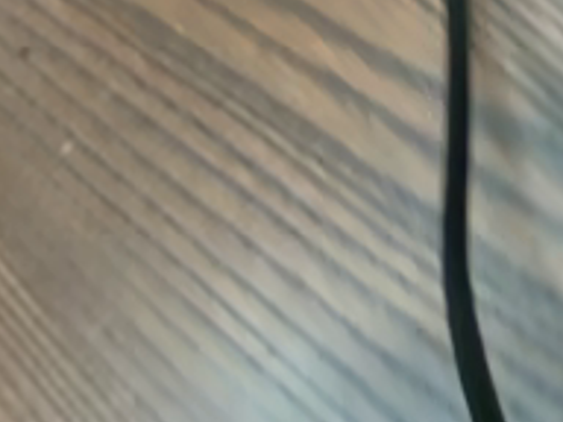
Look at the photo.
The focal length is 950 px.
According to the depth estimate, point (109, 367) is 243 millimeters from the camera.
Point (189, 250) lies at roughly 226 millimeters from the camera.
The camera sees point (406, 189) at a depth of 196 millimeters.
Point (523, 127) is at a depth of 181 millimeters.
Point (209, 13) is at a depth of 216 millimeters.
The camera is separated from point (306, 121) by 206 millimeters.
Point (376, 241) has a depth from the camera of 200 millimeters.
